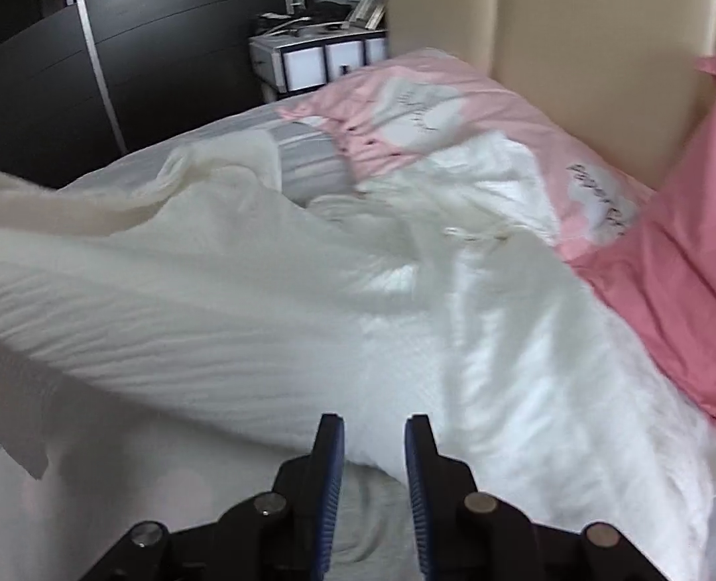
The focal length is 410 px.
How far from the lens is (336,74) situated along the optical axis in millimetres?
1153

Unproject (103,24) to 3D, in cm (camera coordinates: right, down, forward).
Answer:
(-109.5, -116.3, 121.1)

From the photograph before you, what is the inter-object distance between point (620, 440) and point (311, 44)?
1.244 m

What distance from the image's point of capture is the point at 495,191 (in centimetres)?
46.7

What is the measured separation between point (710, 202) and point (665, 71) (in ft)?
0.799

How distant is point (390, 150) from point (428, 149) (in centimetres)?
6.2

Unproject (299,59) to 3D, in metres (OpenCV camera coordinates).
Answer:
(-0.181, -0.696, 1.078)

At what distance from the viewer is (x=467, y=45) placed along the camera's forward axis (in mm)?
769

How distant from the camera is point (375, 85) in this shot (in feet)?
2.469

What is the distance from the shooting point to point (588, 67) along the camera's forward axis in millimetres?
528

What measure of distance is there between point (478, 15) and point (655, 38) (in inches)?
16.44

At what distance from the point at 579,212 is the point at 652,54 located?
0.951ft

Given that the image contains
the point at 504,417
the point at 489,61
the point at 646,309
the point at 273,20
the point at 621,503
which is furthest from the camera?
the point at 273,20

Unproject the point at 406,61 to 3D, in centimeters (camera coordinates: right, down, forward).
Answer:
(10.1, -51.2, 80.0)

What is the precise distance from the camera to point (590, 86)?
54.3cm

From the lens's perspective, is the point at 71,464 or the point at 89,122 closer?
the point at 71,464

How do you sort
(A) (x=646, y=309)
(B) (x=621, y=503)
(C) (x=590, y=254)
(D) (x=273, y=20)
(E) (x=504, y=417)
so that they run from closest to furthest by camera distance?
(B) (x=621, y=503) → (E) (x=504, y=417) → (A) (x=646, y=309) → (C) (x=590, y=254) → (D) (x=273, y=20)

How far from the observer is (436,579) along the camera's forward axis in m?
0.058

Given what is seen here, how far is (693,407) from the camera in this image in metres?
0.298

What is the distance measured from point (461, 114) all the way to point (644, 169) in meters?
0.329

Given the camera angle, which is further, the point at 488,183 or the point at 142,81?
the point at 142,81

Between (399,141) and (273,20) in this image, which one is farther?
(273,20)

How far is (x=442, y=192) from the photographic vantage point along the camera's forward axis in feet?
1.588
